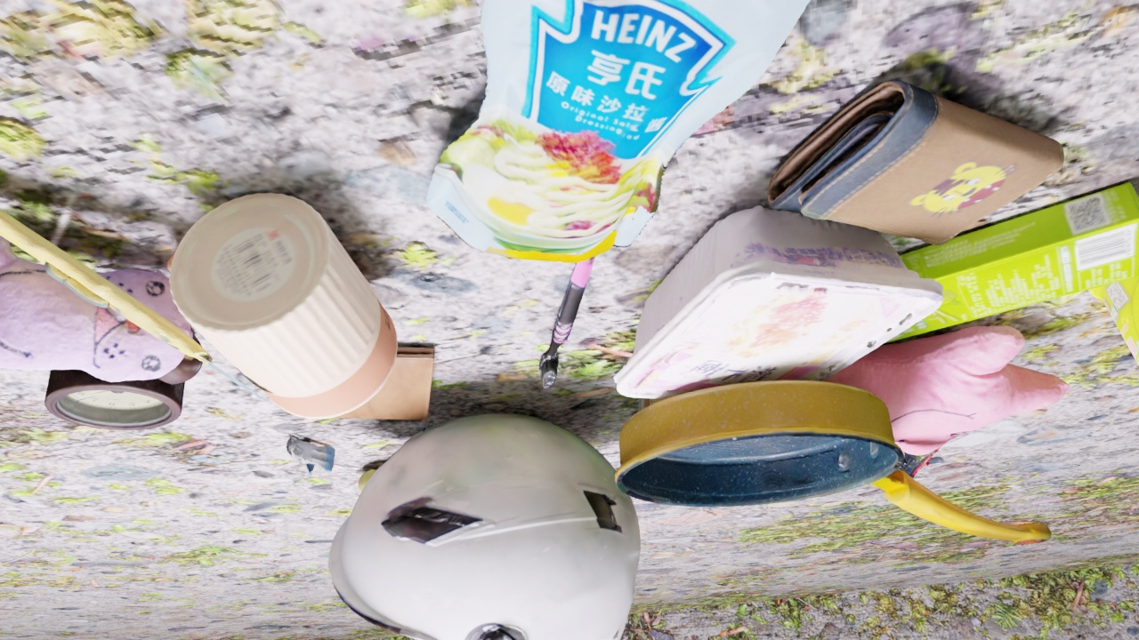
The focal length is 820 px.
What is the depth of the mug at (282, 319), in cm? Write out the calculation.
Opposite edges: (200, 217), (377, 392)
Actual size across the line of sight ≈ 13.1 cm
Size in pixels = √((377 - 200)² + (392 - 217)²) = 249 px
Distance = focal length · actual size / size in pixels = 820 · 13.1 / 249 = 43.1 cm
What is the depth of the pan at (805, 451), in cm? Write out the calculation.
Opposite edges: (616, 481), (1047, 527)
Actual size across the line of sight ≈ 31.9 cm
Size in pixels = √((1047 - 616)² + (527 - 481)²) = 433 px
Distance = focal length · actual size / size in pixels = 820 · 31.9 / 433 = 60.4 cm
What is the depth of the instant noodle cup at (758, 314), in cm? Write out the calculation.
Opposite edges: (637, 326), (942, 289)
Actual size across the line of sight ≈ 18.5 cm
Size in pixels = √((942 - 637)² + (326 - 289)²) = 307 px
Distance = focal length · actual size / size in pixels = 820 · 18.5 / 307 = 49.4 cm
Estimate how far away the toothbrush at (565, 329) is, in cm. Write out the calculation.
Opposite edges: (585, 260), (542, 386)
Actual size across the line of sight ≈ 8.9 cm
Size in pixels = √((585 - 542)² + (386 - 260)²) = 133 px
Distance = focal length · actual size / size in pixels = 820 · 8.9 / 133 = 54.9 cm
